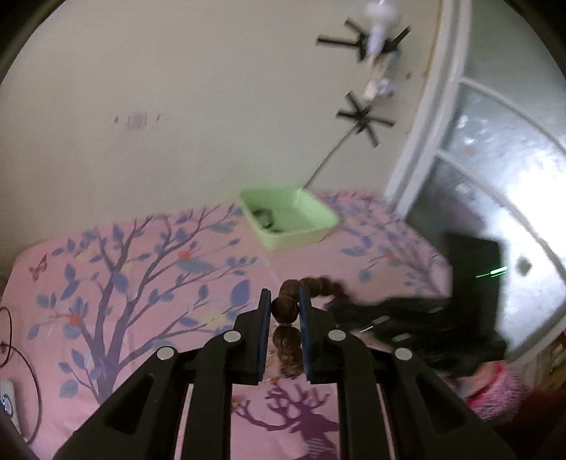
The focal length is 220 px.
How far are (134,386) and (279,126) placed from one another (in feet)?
1.514

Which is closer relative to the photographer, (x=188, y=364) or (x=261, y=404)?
(x=188, y=364)

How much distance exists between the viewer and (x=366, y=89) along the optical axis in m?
0.406

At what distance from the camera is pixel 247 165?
438 mm

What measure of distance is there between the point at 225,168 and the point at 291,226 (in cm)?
19.0

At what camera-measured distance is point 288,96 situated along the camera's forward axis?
1.202ft

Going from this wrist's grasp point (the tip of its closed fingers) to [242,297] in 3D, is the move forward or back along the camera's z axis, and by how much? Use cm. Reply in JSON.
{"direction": "forward", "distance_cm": 18.5}

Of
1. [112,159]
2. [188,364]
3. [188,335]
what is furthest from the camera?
[112,159]

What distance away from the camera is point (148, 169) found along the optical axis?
0.336m

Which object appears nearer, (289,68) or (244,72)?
(244,72)

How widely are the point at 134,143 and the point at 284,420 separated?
47.4cm

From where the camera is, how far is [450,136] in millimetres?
474

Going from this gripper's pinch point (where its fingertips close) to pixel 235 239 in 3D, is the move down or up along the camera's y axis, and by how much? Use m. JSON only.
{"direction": "up", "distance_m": 0.037}

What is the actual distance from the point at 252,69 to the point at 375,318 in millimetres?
419

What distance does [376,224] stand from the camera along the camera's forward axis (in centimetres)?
56.6

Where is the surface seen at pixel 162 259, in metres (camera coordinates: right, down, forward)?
(-0.211, 0.032, 0.339)

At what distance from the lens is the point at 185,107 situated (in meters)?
0.297

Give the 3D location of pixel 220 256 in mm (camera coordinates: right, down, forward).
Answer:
(-111, 28, 372)

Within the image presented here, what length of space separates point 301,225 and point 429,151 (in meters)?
0.510

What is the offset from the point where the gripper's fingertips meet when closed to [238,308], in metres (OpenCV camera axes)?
(-0.065, 0.063, 0.169)

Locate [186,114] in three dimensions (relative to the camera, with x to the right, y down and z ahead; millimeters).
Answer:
(-170, -221, 306)

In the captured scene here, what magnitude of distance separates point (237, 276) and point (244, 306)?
0.190 ft

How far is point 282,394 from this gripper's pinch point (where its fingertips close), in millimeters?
173

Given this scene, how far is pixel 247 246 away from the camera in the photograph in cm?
40.7

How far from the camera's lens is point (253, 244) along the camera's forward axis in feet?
1.359

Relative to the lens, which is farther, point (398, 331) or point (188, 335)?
point (188, 335)

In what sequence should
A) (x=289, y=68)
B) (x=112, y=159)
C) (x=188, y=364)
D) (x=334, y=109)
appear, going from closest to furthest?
(x=188, y=364)
(x=112, y=159)
(x=289, y=68)
(x=334, y=109)
